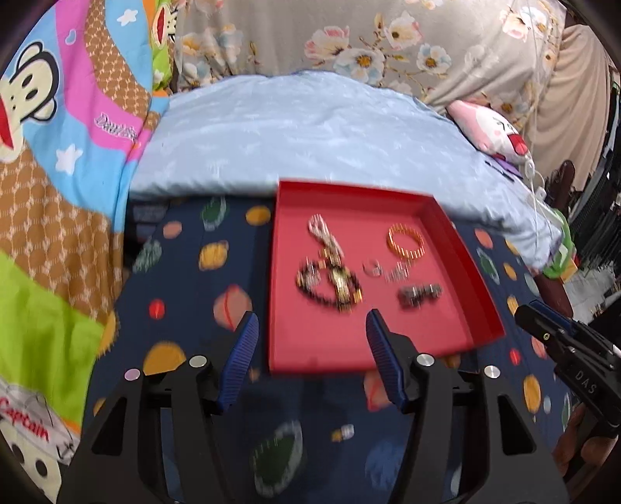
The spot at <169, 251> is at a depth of 269 mm.
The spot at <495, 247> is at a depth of 362 mm.
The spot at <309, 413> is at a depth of 171 mm.
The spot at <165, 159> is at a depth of 334 mm.
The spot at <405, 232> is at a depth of 340 mm.
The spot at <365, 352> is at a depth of 216 mm.
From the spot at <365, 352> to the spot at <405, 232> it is 200 mm.
